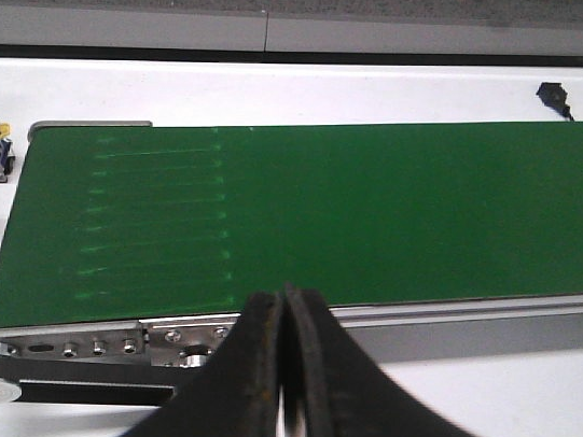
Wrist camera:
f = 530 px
### Which sits closer to the camera, point <120, 238> or point <324, 160>, in this frame?
point <120, 238>

### Tell me which of point <223, 347> and point <19, 233> sits nearer to the lens.
point <223, 347>

### At what distance from the camera does point <28, 197> appear? Use cm. Number only.
31.0

### Where along the depth axis is point <186, 198>, counting from the camera? Use cm. Number only.
32.4

### Point <304, 33> — depth? Use cm. Number only.
53.1

### Using depth, how far is point <223, 347> from point <28, 197>? Use cm. Number only.
26.3

